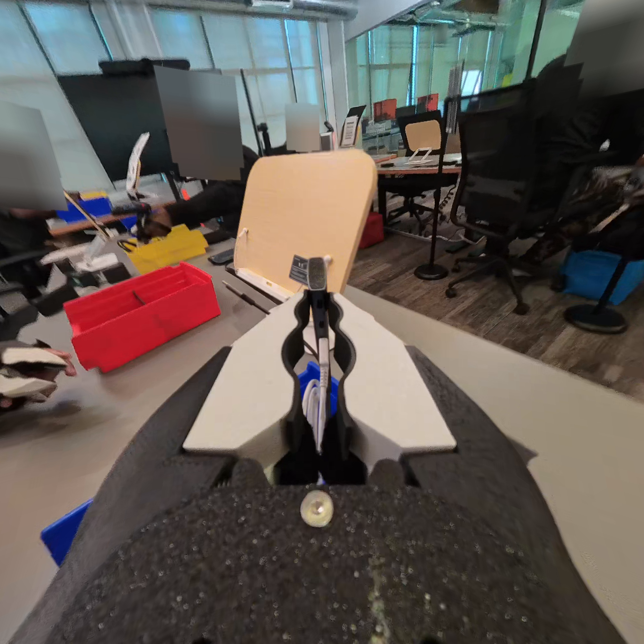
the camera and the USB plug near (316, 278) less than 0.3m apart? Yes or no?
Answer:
Yes
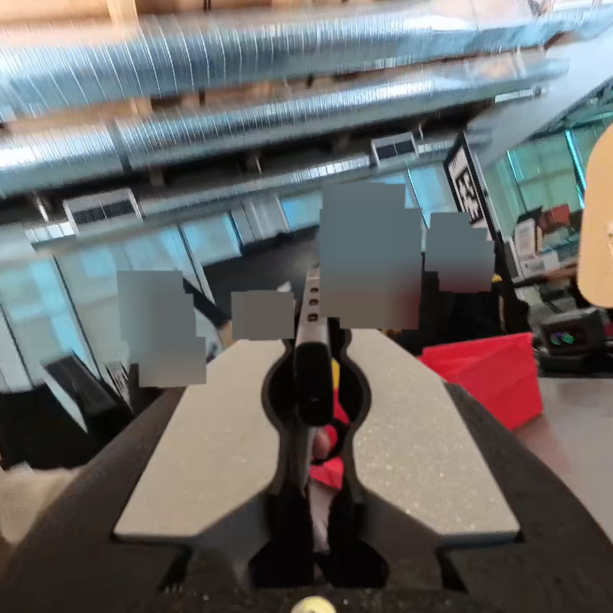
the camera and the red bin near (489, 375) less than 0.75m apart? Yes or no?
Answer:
Yes
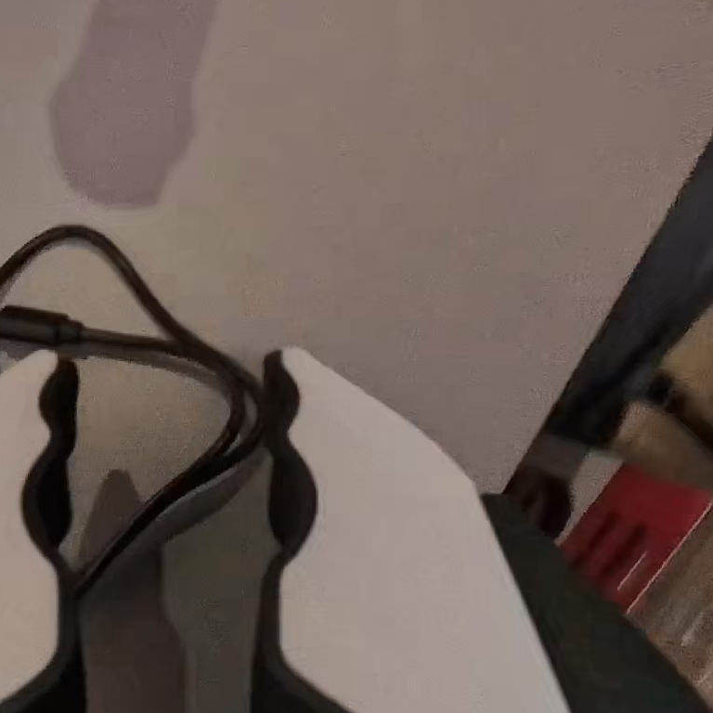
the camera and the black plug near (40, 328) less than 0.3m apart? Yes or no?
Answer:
Yes
